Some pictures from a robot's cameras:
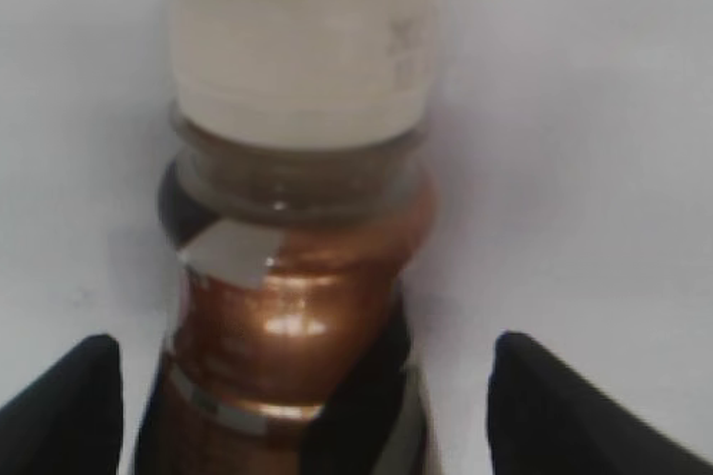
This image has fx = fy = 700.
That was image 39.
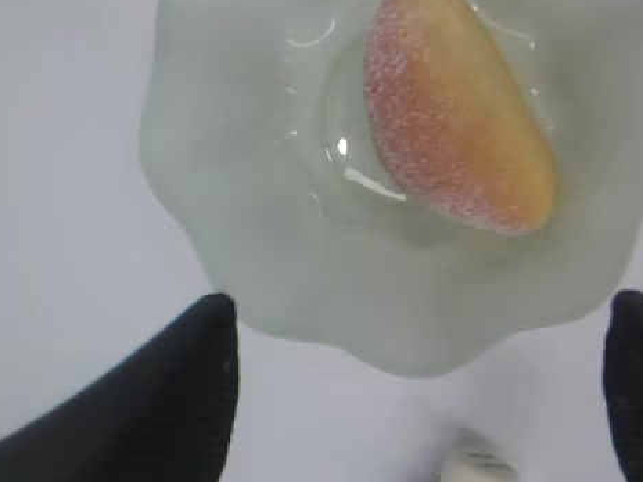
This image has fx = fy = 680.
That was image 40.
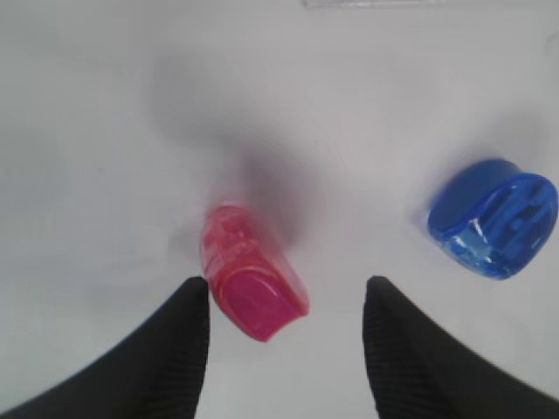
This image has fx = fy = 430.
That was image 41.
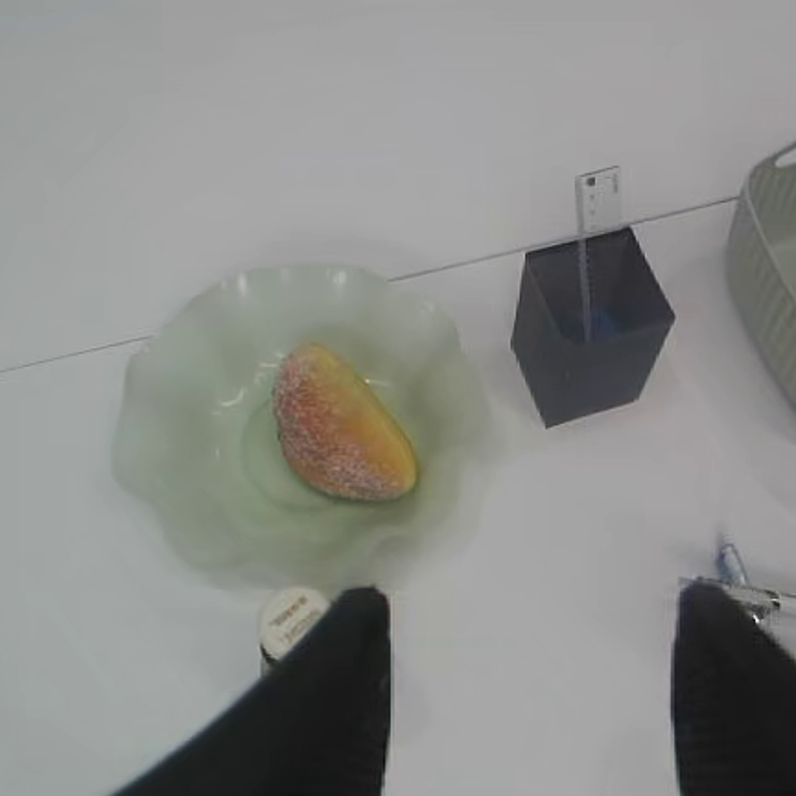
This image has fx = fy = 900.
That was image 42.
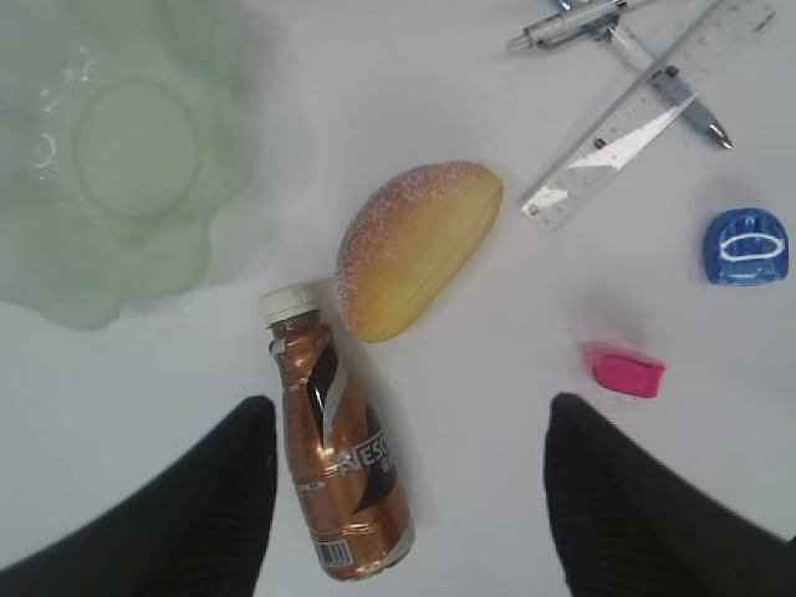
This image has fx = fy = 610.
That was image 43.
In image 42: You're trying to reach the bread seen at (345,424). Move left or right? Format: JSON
{"estimate": "left"}
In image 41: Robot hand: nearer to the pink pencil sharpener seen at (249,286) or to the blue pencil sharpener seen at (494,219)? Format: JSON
{"estimate": "pink pencil sharpener"}
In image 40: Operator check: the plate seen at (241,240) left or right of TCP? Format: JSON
{"estimate": "left"}
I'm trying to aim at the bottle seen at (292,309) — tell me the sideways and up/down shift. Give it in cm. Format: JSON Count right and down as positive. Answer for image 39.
{"right_cm": -0.2, "down_cm": -3.1}
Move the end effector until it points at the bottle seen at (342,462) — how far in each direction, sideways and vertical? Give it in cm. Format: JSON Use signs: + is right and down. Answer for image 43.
{"right_cm": -3.4, "down_cm": 13.8}
